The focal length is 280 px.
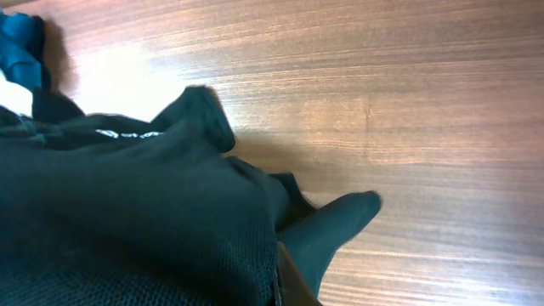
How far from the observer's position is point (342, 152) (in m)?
0.40

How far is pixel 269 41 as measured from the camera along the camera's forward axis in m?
0.45

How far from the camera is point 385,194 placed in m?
0.38

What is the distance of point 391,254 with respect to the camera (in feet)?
1.22

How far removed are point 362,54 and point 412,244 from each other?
0.28m

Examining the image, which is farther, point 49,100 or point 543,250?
point 49,100

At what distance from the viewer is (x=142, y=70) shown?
513mm

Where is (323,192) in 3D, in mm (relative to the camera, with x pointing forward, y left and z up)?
(403, -79, -59)

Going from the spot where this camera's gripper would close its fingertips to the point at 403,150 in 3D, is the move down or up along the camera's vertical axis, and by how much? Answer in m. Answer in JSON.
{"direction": "up", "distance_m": 0.038}

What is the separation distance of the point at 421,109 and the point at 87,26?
0.65m

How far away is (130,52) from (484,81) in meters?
0.58

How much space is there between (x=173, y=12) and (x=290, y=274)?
1.827ft

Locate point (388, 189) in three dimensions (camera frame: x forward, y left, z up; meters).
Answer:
(0.380, -0.164, -0.052)

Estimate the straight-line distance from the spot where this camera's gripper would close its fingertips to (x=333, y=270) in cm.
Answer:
33.5

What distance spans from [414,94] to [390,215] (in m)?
0.17

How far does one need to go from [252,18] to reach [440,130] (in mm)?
338

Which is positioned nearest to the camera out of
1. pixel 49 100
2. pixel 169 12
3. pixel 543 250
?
pixel 543 250

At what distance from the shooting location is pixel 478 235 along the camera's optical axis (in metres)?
0.35

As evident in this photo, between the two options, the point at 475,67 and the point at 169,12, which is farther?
the point at 169,12

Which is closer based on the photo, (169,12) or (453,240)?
(453,240)

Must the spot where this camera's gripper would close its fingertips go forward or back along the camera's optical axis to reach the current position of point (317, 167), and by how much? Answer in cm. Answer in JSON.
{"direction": "forward", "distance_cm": 31.4}

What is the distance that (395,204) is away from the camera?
0.38 metres

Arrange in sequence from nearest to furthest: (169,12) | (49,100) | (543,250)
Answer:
(543,250)
(169,12)
(49,100)

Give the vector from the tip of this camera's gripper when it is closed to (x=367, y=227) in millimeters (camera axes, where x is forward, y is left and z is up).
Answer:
(287, -137, -70)

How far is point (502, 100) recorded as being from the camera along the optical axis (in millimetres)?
354

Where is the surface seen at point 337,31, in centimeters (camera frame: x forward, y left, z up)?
(42.2, -10.4, 18.5)

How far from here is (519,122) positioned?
347 millimetres
